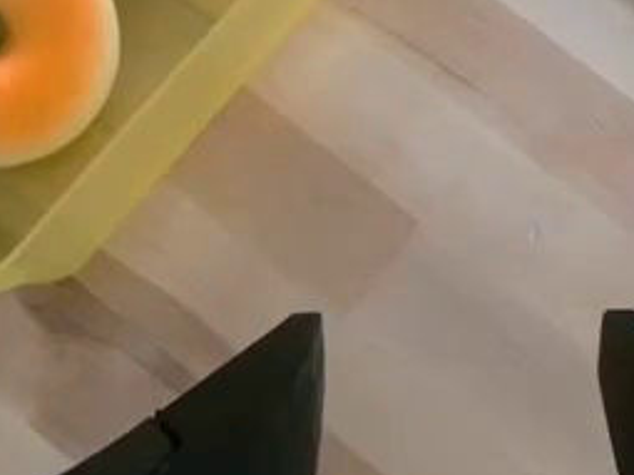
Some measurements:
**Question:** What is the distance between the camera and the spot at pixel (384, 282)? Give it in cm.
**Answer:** 27.9

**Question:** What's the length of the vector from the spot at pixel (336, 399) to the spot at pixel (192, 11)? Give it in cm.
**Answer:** 14.8

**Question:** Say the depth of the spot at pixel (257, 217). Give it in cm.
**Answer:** 28.4

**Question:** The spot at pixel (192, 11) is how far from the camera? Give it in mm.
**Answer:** 299

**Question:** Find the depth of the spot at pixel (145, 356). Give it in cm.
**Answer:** 27.4

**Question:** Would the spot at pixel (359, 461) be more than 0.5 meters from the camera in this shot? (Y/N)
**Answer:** N

